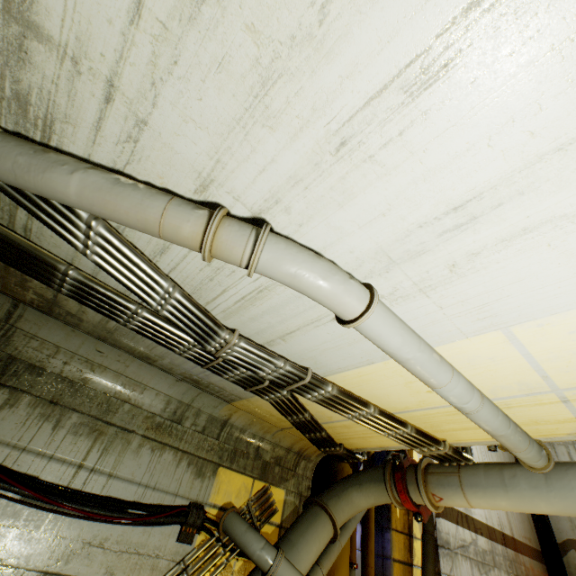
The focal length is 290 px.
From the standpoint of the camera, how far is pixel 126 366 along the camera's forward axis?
370 centimetres

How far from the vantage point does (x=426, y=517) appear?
411cm

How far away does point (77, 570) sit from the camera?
2.86 meters

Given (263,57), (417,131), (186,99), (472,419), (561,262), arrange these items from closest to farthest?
(263,57) → (417,131) → (186,99) → (561,262) → (472,419)

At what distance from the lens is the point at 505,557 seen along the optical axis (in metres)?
8.48

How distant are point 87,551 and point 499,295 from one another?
14.6 feet

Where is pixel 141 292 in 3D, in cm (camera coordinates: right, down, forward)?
(-115, 3, 227)

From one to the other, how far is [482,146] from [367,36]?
0.64 metres

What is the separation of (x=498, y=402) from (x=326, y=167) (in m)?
2.79

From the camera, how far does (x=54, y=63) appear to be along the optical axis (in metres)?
1.29

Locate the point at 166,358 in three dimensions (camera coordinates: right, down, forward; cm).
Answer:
(-145, 85, 345)

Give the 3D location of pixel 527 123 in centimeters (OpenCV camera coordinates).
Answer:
(93, -64, 112)

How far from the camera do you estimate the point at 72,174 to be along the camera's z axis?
4.76ft

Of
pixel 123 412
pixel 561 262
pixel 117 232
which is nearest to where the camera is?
pixel 561 262

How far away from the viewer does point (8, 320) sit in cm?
318

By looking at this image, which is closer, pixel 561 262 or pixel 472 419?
pixel 561 262

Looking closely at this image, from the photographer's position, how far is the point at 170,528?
349 centimetres

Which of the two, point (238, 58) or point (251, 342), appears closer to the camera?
point (238, 58)

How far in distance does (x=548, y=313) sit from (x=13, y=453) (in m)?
4.76

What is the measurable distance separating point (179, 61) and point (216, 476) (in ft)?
15.2

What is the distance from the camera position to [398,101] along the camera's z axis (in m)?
1.15

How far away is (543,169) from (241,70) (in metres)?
1.33
